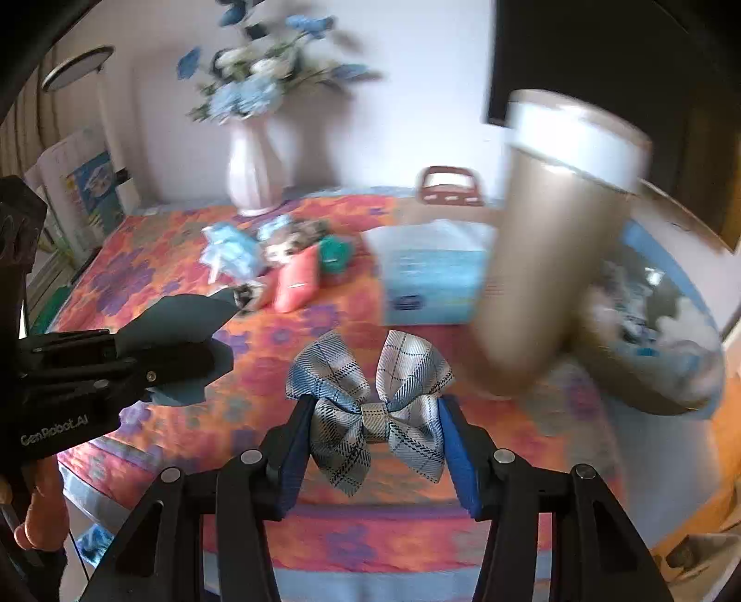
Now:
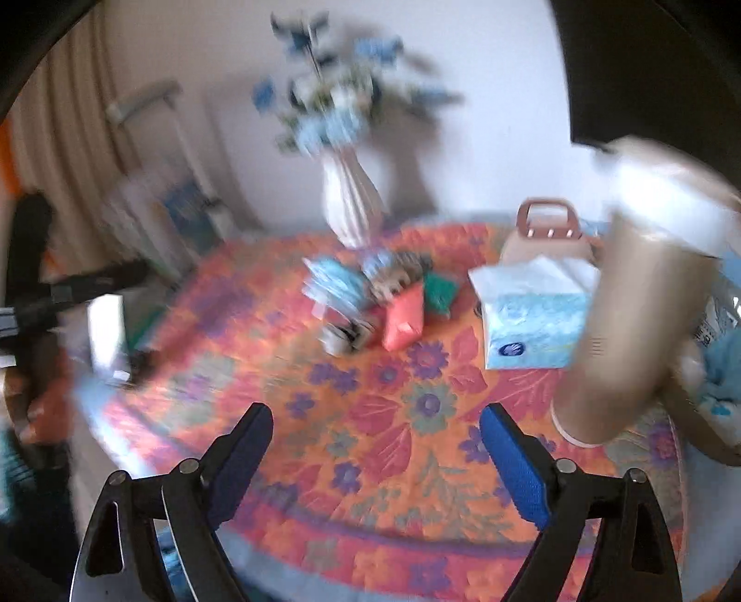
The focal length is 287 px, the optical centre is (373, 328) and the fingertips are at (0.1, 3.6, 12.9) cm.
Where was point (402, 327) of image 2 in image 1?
[296, 287]
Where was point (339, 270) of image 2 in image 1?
[234, 235]
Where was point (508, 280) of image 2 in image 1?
[406, 237]
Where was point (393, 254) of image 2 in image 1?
[290, 220]
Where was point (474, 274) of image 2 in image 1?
[371, 232]
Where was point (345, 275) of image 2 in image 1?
[241, 240]
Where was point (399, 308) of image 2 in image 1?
[293, 269]
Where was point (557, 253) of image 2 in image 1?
[458, 218]
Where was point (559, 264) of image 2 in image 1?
[460, 226]
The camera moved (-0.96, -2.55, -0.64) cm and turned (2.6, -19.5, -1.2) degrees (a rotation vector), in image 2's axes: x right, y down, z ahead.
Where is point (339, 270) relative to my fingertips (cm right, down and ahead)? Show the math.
In image 1: (234, 235)
Lens distortion: too large to triangulate
Depth ≈ 34.2 cm
Right of the camera ≈ -4.1 cm
Down from the camera ≈ -7.1 cm
Offset = (right, down, depth) - fingertips = (-4.1, -7.1, 34.2) - (0.1, 3.6, 12.9) = (-4.2, -10.7, 21.3) cm
Between the fingers? no
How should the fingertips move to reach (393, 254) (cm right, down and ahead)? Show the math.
In image 1: (290, 220)
Lens distortion: too large to triangulate
Depth ≈ 30.9 cm
Right of the camera = (x - centre x) · depth / focal length = (393 - 373) · 30.9 / 287 = 2.2 cm
Down from the camera = (y - centre y) · depth / focal length = (254 - 328) · 30.9 / 287 = -8.0 cm
Offset = (right, down, depth) - fingertips = (2.2, -8.0, 30.9) - (0.1, 3.6, 12.9) = (2.1, -11.6, 18.0) cm
Between the fingers? no
